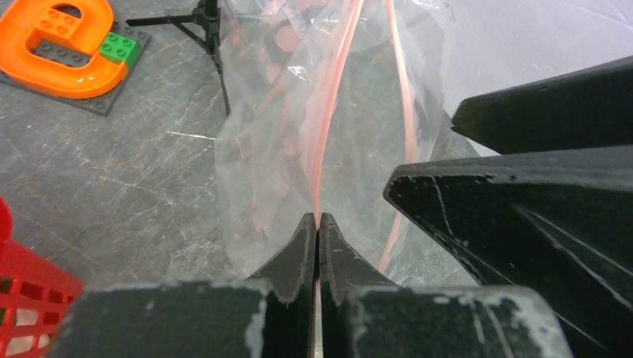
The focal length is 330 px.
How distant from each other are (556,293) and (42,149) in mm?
458

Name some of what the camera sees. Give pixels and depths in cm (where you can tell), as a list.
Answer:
- zipper (327, 111)
- orange block toy (63, 43): 38.5 cm

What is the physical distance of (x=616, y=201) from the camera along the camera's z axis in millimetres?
61

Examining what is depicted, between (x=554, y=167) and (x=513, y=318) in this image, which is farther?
(x=554, y=167)

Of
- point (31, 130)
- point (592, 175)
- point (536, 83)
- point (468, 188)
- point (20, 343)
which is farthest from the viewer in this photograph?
point (31, 130)

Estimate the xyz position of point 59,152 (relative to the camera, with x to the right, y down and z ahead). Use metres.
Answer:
(-0.283, -0.029, 0.364)

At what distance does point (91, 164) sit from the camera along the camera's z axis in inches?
14.57

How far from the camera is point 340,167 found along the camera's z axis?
0.462 metres

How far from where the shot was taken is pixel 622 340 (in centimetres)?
7.3

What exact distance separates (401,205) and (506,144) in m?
0.063

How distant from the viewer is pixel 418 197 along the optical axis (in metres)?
0.094

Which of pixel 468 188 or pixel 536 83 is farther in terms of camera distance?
pixel 536 83

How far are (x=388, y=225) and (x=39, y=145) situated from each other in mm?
424

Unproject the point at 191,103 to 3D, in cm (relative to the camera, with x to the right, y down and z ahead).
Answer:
(-16.1, -9.8, 42.7)

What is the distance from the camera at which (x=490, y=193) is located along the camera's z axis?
0.078 m

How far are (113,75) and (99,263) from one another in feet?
0.702

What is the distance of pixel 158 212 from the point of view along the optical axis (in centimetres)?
37.4

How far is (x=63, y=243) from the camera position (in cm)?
33.8
